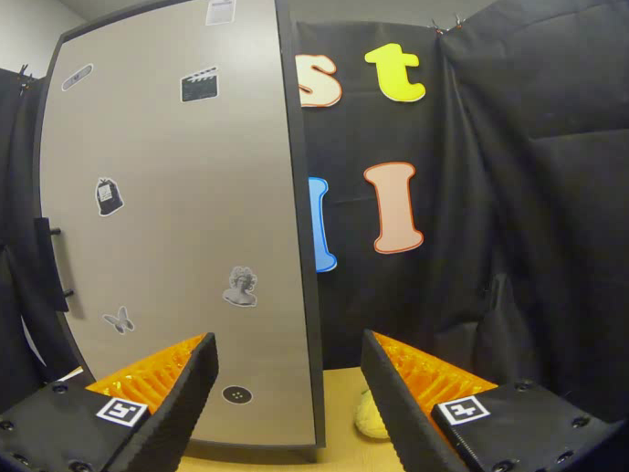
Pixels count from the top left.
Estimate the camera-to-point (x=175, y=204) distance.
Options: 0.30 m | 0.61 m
0.30 m
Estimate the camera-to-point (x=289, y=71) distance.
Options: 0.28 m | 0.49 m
0.28 m
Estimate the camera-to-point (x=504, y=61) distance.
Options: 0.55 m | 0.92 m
0.55 m
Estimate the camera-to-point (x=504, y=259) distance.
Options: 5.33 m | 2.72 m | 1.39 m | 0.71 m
0.71 m
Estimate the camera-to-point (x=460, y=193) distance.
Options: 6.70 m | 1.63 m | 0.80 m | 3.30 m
0.80 m
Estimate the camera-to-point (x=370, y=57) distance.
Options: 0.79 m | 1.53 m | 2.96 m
0.79 m
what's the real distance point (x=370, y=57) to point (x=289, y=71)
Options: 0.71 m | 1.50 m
0.71 m
